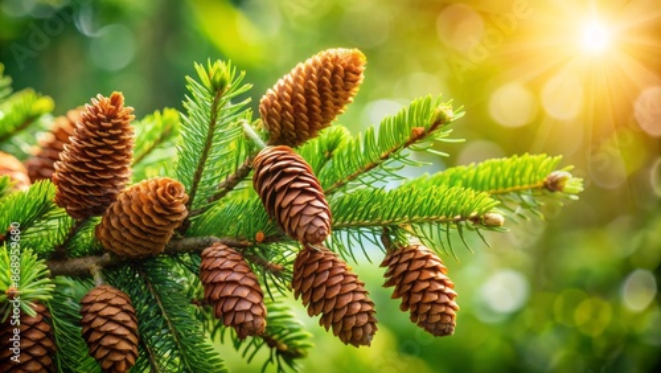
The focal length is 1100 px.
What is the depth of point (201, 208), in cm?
62.5
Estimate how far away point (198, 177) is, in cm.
62.5
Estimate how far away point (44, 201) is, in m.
0.595
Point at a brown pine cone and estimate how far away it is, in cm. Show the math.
Location: (95, 158)
Edges: (74, 217), (119, 93)
Apparent size = √((119 − 74)² + (217 − 93)²) = 132 px
Physical size ≈ 7.1 cm
Distance from the camera = focal length × physical size / apparent size = 1100 × 7.1 / 132 = 59.2 cm
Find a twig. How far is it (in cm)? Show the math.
Location: (115, 259)
Edges: (49, 267), (247, 241)
Apparent size = √((247 − 49)² + (267 − 241)²) = 200 px
Physical size ≈ 11.2 cm
Distance from the camera = focal length × physical size / apparent size = 1100 × 11.2 / 200 = 61.6 cm
